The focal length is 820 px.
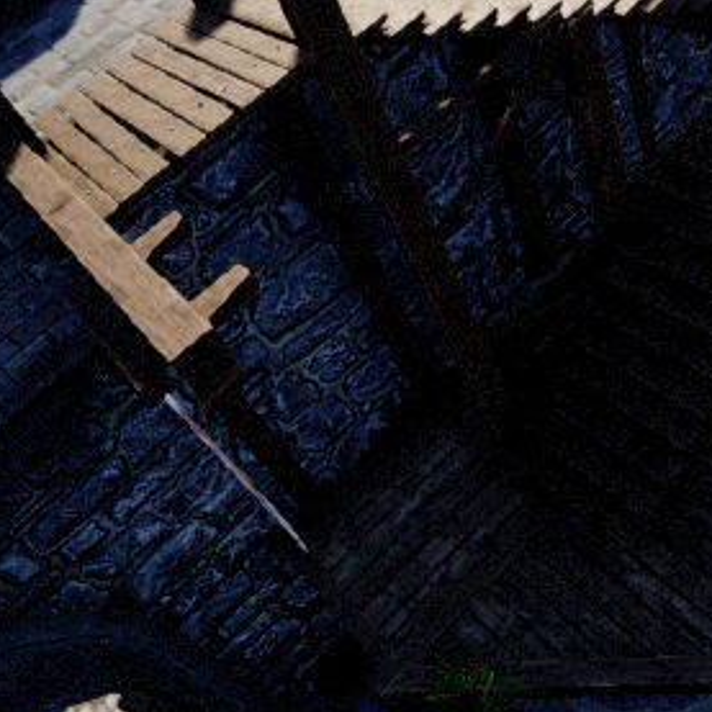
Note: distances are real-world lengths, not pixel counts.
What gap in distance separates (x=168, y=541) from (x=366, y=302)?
3.61m

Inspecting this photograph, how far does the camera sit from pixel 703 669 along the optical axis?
26.6ft

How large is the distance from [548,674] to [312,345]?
4251 mm

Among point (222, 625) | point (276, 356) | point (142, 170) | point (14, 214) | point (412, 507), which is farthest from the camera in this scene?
point (222, 625)

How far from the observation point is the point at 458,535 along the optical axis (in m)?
9.89

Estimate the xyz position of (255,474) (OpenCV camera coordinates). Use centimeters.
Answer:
(-122, 139, 1011)

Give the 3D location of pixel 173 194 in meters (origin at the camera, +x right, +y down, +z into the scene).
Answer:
(-1.72, -1.54, 7.62)

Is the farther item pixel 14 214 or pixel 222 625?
pixel 222 625

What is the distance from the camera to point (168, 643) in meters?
10.3

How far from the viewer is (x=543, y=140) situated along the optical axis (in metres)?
10.2

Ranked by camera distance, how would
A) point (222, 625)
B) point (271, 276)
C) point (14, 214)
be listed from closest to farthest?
point (14, 214), point (271, 276), point (222, 625)

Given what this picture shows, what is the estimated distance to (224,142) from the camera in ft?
25.1

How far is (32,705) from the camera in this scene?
10954 mm

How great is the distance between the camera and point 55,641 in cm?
917

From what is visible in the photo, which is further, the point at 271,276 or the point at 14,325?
the point at 271,276

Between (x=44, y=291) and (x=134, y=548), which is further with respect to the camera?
(x=134, y=548)

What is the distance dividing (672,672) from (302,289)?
532cm

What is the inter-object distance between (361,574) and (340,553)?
0.40 meters

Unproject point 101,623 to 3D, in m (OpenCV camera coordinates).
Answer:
(-2.87, 2.96, 9.56)

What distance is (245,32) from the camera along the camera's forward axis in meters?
6.17

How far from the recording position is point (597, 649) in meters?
8.61

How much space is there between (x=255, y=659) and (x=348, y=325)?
518 cm

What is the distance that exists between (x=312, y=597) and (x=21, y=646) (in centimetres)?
420
